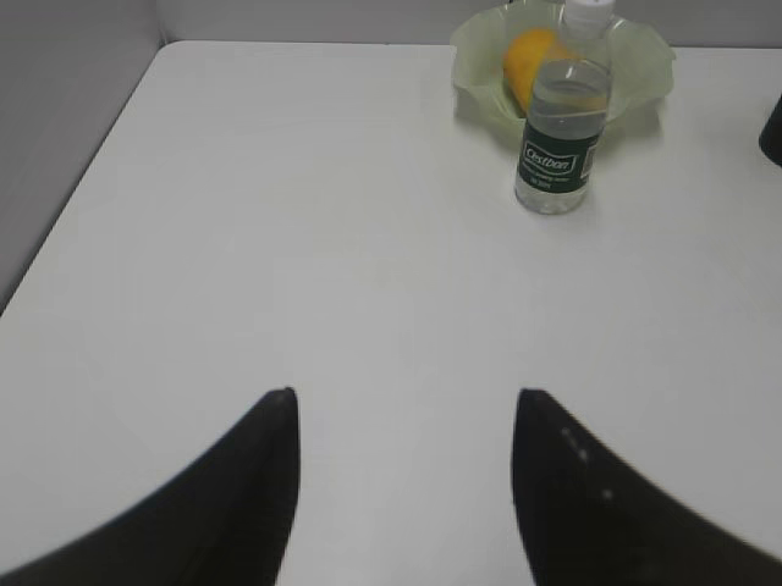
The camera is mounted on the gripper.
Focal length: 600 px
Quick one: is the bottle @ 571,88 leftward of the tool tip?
Nope
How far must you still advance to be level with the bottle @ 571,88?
34.0 centimeters
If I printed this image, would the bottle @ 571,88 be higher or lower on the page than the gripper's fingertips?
Higher
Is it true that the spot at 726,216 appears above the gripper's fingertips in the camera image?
Yep
